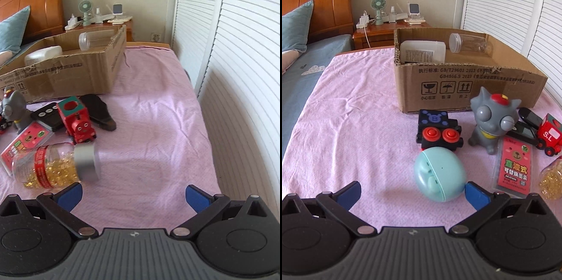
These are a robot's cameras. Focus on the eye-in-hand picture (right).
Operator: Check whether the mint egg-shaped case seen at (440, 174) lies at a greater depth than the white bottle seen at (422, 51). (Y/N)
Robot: N
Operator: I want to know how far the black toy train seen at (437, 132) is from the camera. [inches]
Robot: 6.7 inches
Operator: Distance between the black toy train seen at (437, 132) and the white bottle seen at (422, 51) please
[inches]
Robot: 6.8 inches
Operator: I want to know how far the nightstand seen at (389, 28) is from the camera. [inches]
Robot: 29.4 inches
